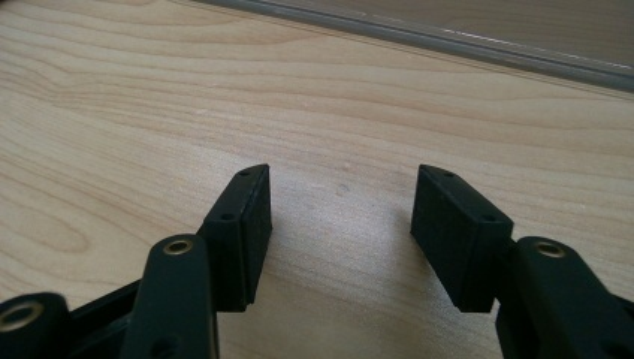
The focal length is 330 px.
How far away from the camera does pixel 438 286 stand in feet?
0.34

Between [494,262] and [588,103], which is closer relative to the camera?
[494,262]

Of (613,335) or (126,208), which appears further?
(126,208)

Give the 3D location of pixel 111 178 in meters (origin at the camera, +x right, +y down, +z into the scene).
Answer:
(-0.078, 0.000, 0.122)

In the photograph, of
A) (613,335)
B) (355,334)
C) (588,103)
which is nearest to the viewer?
(613,335)

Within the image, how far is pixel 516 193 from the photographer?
0.398ft

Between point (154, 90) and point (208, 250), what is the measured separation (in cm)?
10.4

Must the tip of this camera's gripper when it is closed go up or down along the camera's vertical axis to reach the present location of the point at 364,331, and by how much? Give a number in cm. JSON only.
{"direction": "down", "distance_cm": 3.9}

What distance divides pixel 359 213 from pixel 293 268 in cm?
3.0

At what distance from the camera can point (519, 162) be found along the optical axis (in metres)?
0.13

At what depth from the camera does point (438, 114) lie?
139mm

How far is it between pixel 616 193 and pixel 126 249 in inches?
7.07

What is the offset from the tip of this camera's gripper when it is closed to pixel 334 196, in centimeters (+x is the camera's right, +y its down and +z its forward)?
(-0.2, 0.0, 0.7)

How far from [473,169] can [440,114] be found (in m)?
0.03

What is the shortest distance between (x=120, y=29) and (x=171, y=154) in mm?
86

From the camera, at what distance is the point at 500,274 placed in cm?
6.9

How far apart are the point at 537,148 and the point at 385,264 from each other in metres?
0.08

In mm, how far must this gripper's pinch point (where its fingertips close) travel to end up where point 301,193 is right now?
16

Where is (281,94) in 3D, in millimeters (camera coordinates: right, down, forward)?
(-15, -37, 143)

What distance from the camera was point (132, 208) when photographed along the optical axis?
0.12 metres

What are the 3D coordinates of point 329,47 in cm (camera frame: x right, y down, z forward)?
(0.6, -6.4, 15.7)

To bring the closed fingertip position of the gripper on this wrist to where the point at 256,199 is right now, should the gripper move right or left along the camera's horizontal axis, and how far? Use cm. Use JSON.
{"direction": "left", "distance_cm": 2.4}

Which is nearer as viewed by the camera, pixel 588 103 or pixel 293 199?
pixel 293 199

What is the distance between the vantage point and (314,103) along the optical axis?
14.1 cm

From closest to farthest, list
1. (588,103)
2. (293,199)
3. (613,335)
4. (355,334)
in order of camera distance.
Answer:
(613,335)
(355,334)
(293,199)
(588,103)

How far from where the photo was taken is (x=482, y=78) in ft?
0.49

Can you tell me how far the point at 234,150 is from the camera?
0.13m
